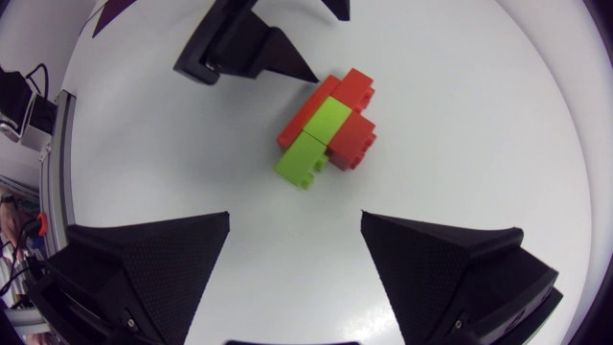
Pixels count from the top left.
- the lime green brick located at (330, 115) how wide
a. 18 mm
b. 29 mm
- a. 18 mm
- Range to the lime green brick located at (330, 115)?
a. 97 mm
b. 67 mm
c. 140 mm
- c. 140 mm
